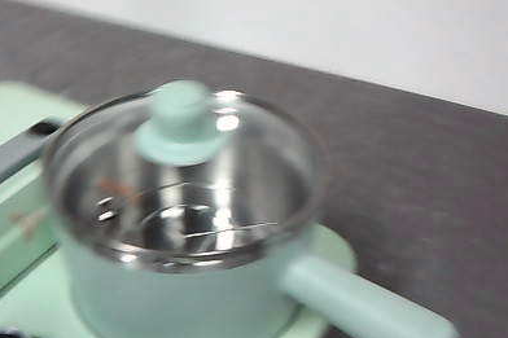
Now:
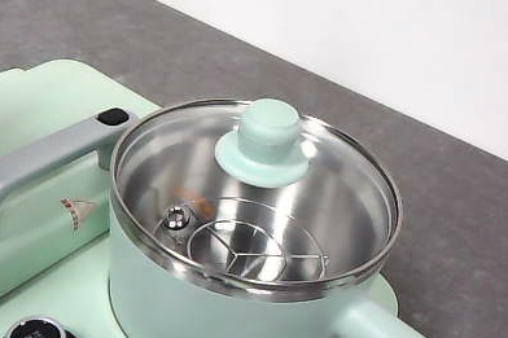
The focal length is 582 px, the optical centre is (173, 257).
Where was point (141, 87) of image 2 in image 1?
[86, 98]
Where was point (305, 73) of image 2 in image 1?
[244, 55]
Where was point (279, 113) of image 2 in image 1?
[185, 92]
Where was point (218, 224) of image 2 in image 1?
[164, 212]
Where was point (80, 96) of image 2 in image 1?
[17, 116]
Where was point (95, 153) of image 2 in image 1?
[32, 166]
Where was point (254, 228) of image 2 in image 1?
[199, 208]
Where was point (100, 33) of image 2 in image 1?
[40, 53]
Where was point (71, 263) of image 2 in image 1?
[32, 274]
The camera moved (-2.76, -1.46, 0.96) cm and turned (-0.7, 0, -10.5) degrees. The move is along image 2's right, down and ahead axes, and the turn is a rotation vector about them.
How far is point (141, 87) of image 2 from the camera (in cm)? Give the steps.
Same point in image 1: (86, 98)
Lens distortion: small
With the camera's turn undone = (86, 98) rotated by (0.7, 0, 10.5) degrees = (117, 77)
Disparity in x = 117 - 141 = -24 px
Pixels from centre = 117 - 173 = -56 px
Depth = (focal length * move right - pixels from centre * move ahead) / disparity = (582 * (-2.76) - (-56) * 0.96) / (-24) = (-1606.32 - (-53.76)) / (-24) = -1552.56 / (-24) = 64.7 cm
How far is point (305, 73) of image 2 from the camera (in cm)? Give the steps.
Same point in image 1: (244, 55)
Lens distortion: small
With the camera's turn undone = (244, 55) rotated by (0.7, 0, 10.5) degrees = (281, 63)
Disparity in x = 281 - 305 = -24 px
Pixels from centre = 281 - 173 = 108 px
Depth = (focal length * move right - pixels from centre * move ahead) / disparity = (582 * (-2.76) - 108 * 0.96) / (-24) = (-1606.32 - 103.68) / (-24) = -1710 / (-24) = 71.2 cm
